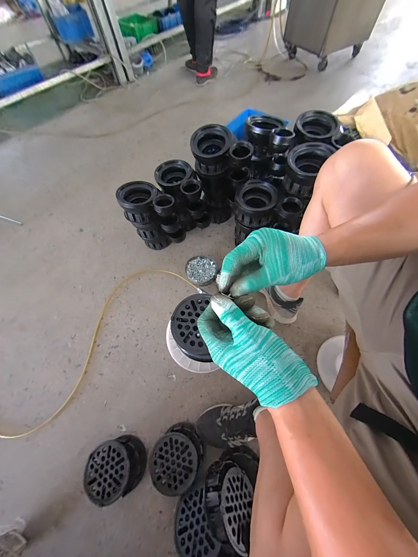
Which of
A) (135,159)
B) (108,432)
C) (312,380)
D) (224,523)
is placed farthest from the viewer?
(135,159)

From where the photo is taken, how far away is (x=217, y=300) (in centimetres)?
23.8

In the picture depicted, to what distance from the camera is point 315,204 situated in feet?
1.54

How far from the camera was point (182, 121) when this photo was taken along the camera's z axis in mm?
1349

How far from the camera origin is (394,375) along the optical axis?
0.31 metres

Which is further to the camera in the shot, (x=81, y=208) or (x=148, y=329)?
(x=81, y=208)

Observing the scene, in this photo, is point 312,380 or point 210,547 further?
point 210,547

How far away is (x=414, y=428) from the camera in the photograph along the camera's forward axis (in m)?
0.27

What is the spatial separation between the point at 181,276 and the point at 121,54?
1811mm

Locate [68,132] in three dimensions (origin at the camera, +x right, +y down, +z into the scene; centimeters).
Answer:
(-99.8, -104.1, 138.4)

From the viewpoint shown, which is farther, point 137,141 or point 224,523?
point 137,141

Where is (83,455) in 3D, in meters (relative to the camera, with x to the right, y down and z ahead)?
(-0.377, 0.530, 0.583)

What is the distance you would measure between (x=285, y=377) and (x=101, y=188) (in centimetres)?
132.1

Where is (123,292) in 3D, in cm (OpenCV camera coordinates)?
(-36.1, 5.9, 82.5)

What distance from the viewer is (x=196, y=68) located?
5.272 ft

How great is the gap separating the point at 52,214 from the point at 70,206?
9.8 cm

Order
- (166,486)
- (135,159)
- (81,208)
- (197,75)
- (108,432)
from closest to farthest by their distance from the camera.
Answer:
1. (166,486)
2. (108,432)
3. (81,208)
4. (135,159)
5. (197,75)

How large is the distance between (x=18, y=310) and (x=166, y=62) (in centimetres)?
216.8

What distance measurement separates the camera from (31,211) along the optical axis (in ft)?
3.41

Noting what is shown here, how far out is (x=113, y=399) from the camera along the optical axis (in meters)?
0.65

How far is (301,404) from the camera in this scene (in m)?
0.18

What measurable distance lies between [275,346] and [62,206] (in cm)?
129.4

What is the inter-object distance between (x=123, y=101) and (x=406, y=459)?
222.2 cm
